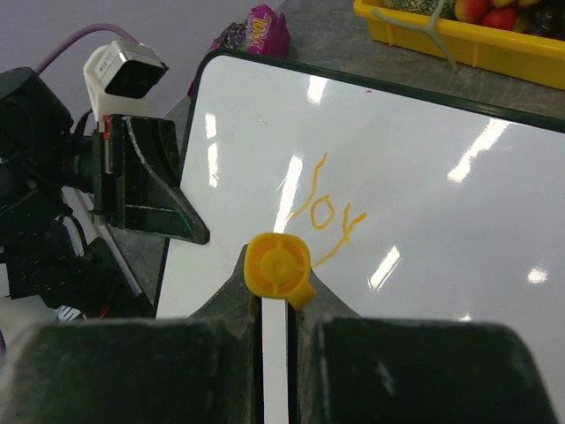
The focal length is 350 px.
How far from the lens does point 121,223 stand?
0.993 ft

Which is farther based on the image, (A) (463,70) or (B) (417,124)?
(A) (463,70)

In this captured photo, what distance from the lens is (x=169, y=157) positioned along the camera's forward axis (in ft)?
1.022

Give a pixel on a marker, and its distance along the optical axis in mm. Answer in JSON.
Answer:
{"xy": [278, 266], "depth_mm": 81}

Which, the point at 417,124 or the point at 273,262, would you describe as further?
the point at 417,124

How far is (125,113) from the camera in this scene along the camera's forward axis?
303 millimetres

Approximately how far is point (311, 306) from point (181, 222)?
220 mm

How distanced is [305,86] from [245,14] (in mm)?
598

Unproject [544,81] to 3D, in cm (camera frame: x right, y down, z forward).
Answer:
(28.7, -14.2, 37.2)

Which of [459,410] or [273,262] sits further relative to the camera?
[273,262]

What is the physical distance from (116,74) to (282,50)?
352 mm

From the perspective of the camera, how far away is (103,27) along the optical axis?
36.3 centimetres

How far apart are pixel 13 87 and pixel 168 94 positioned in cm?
44.8

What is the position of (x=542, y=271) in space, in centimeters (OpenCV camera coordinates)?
(13.2, 3.0, 17.2)

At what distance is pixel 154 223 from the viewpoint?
30.5 centimetres

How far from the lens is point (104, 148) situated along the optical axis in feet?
0.947

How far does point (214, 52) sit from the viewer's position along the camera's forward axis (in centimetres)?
26.5

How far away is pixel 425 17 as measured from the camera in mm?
409
